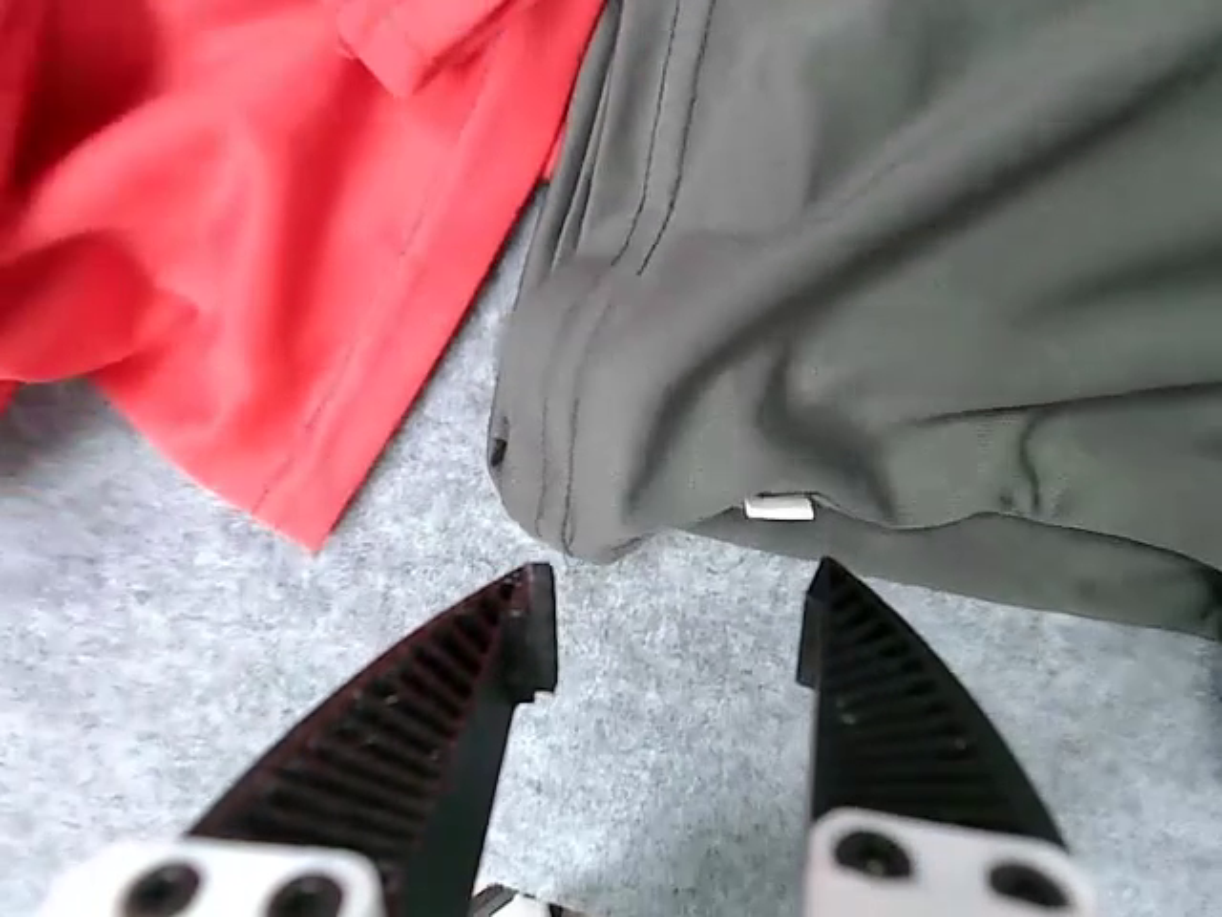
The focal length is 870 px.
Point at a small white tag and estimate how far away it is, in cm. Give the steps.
Position in the image: (783, 507)
Edge pixels: (743, 508), (814, 508)
Span in the image = 814 - 743 = 71 px
Real span ≈ 1.7 cm
Depth = focal length * real span / span in the image = 870 * 1.7 / 71 = 20.8 cm
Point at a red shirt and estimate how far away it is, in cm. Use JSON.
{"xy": [264, 195], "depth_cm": 16.3}
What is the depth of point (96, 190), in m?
0.159
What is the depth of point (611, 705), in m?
0.241
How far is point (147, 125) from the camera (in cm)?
15.5
